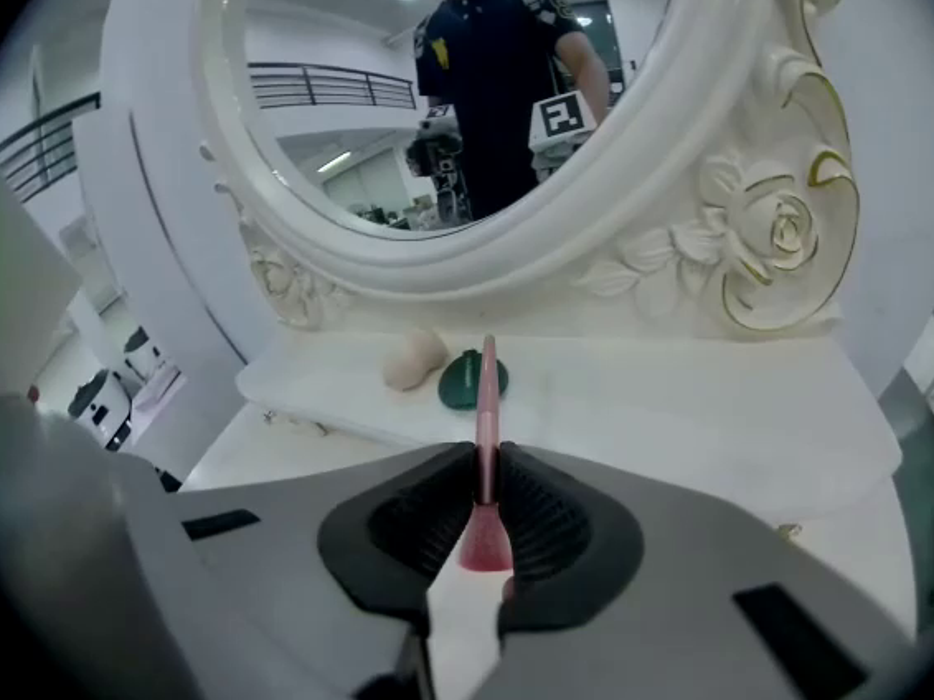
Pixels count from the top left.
### What is the direct line distance between the thin pink makeup brush near [484, 398] and the beige sponge near [416, 357]?
(A) 378 mm (B) 795 mm (C) 180 mm (D) 86 mm
(D) 86 mm

### What does the beige sponge measure lengthwise?
(A) 93 mm (B) 57 mm (C) 35 mm
(B) 57 mm

### Out of the low raised ledge and the beige sponge, which one is the farther away?
(A) the low raised ledge (B) the beige sponge
(B) the beige sponge

### Is the beige sponge small enough across to fit a 19 mm opening?
(A) Yes (B) No
(B) No

### At what distance from the camera does the thin pink makeup brush appear?
(A) 48 mm (B) 206 mm (C) 127 mm (D) 78 mm
(C) 127 mm

